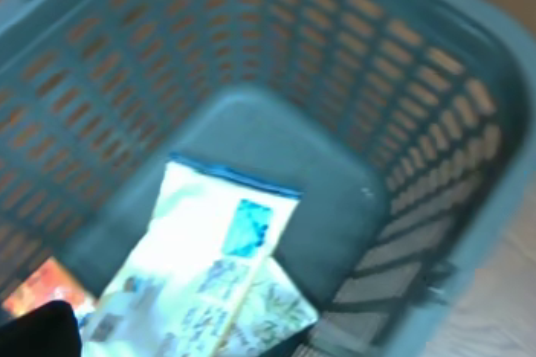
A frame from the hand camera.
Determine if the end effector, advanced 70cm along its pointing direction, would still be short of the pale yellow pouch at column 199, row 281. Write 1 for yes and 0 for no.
0
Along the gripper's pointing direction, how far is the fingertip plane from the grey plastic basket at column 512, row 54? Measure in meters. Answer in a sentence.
The axial distance from the jaws to the grey plastic basket at column 512, row 54 is 0.226m.
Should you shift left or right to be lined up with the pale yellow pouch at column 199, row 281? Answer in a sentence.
To line up with the pale yellow pouch at column 199, row 281, the gripper must shift left.
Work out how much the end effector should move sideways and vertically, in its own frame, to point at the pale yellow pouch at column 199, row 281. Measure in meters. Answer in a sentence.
Aligning the claw with the pale yellow pouch at column 199, row 281 in the gripper's frame takes 0.113m to the left and 0.217m down.
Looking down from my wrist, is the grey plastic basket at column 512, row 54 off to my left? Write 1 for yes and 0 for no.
0
